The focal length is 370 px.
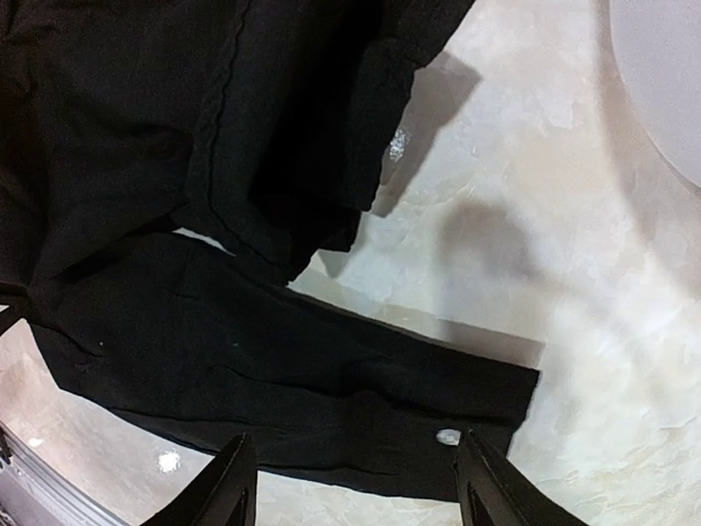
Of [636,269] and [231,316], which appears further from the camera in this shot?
[231,316]

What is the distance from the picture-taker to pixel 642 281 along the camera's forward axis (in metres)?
0.138

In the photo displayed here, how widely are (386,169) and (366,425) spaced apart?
4.82 inches

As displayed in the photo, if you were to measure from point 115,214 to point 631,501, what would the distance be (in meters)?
0.353

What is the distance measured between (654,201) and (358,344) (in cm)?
15.6

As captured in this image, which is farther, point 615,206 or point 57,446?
point 57,446

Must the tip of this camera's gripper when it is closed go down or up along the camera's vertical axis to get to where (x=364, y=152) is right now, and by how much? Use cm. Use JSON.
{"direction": "up", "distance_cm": 9.5}

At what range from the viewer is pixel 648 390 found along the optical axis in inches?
5.66

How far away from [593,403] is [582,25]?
0.182m

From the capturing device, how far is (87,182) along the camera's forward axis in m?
0.179

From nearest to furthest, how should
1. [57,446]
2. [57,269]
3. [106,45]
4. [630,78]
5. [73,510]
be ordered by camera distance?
[630,78] < [106,45] < [57,269] < [57,446] < [73,510]

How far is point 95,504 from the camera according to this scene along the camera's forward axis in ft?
0.902

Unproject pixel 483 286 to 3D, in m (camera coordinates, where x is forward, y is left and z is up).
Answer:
(0.156, -0.057, -0.011)

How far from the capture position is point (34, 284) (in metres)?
0.203

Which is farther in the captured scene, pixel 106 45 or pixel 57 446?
pixel 57 446

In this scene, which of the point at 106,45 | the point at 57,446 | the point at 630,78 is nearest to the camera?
the point at 630,78

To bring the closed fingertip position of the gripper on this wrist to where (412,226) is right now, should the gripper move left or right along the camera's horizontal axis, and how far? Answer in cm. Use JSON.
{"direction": "right", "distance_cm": 2.4}

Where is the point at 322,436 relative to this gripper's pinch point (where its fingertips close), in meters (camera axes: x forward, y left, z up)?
(0.088, 0.017, -0.039)

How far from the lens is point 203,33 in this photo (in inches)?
5.77

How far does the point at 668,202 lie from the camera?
0.129 m

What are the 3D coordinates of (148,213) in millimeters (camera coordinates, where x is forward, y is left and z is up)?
(176, 107, 26)

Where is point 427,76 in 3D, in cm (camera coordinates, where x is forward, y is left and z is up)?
(14.6, -3.2, 8.0)

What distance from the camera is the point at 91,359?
209mm

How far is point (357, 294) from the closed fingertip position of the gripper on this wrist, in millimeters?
85

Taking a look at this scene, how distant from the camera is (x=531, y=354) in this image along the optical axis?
0.156 metres

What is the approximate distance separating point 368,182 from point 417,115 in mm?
39

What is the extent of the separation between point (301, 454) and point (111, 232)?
164mm
